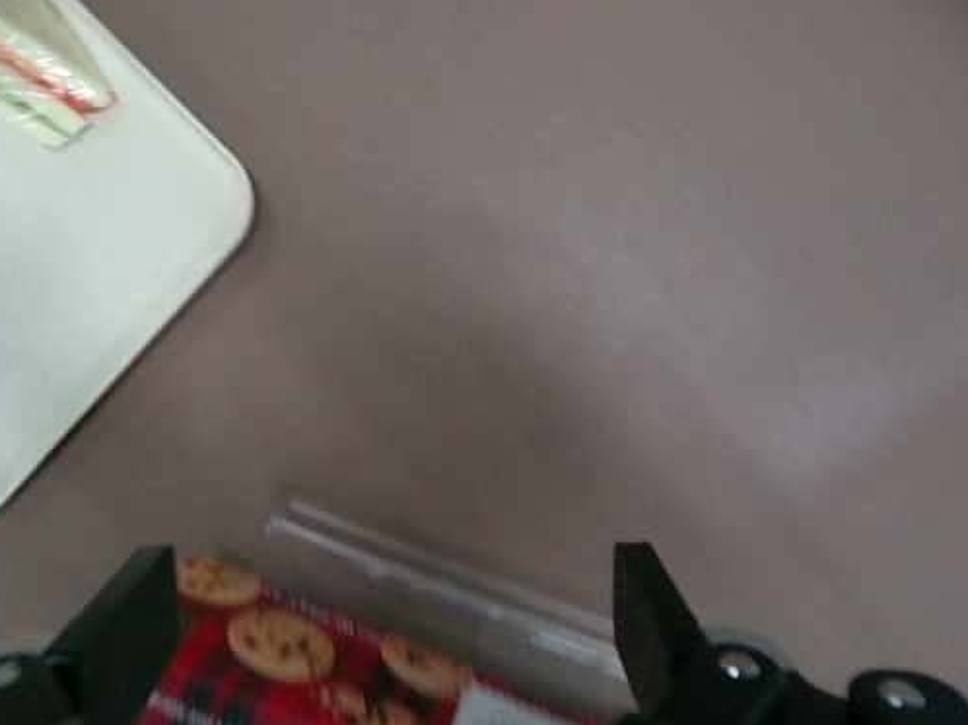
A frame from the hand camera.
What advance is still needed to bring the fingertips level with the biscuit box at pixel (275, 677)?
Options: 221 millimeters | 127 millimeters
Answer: 127 millimeters
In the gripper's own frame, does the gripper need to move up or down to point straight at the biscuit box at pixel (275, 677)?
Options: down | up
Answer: down
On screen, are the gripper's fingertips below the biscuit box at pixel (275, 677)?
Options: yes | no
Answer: no
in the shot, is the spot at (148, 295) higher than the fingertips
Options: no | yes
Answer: yes
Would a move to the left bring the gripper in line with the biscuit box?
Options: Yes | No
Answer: Yes
